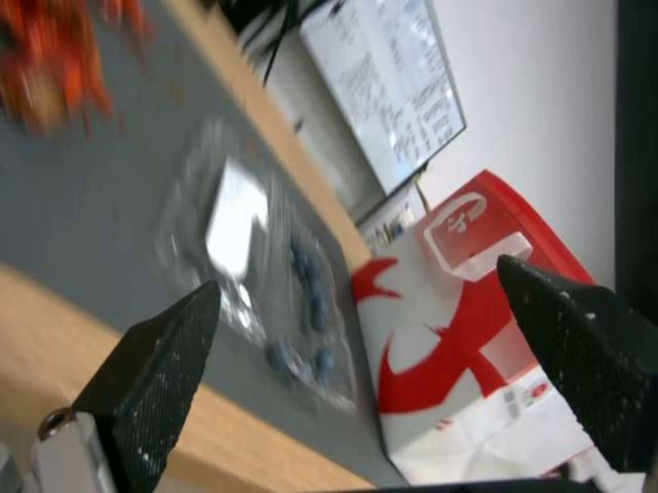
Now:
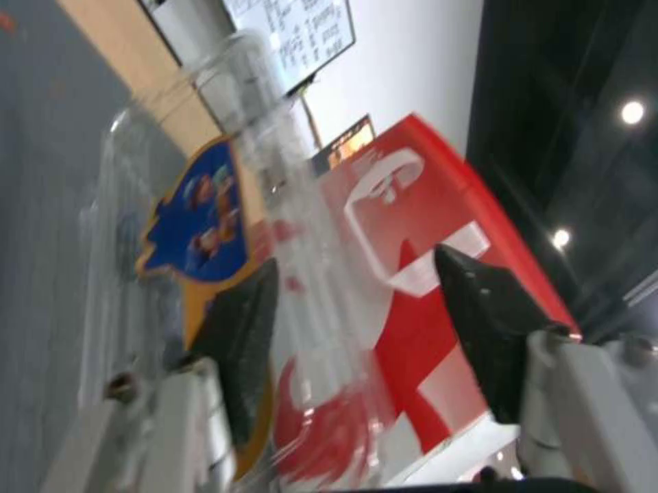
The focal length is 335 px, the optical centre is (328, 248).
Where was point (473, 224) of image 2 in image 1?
[519, 233]
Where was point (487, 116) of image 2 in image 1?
[640, 175]
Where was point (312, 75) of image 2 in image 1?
[425, 164]
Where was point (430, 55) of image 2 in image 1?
[552, 124]
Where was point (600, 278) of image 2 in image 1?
out of view
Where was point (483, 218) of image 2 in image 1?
[531, 229]
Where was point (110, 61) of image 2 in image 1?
[282, 164]
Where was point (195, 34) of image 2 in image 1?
[323, 147]
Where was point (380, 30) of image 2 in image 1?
[491, 111]
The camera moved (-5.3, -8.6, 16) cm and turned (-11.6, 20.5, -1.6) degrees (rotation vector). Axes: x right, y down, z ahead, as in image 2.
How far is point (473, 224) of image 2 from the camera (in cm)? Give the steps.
Match in image 1: (519, 233)
Lens distortion: small
Corrected for the turn = (519, 233) rotated by (11.6, -20.5, 1.6) degrees = (386, 172)
Disparity in x = 386 - 473 = -87 px
Pixels from centre = 386 - 328 = 58 px
Depth = (focal length * move right - pixels from centre * move ahead) / disparity = (335 * (-5.3) - 58 * 16) / (-87) = (-1775.5 - 928) / (-87) = -2703.5 / (-87) = 31.1 cm
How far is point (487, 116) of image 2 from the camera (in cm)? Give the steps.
Match in image 1: (640, 175)
Lens distortion: small, but non-square pixels can throw off triangulation
Depth: about 461.6 cm
